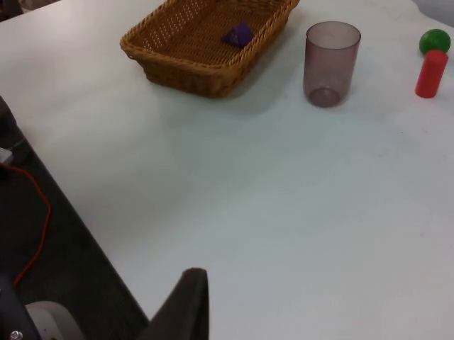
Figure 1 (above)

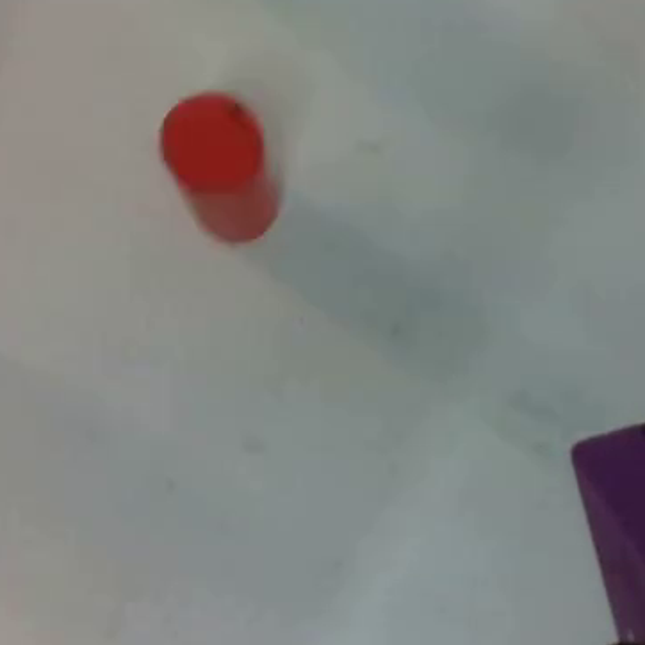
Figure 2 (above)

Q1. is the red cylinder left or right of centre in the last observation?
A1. left

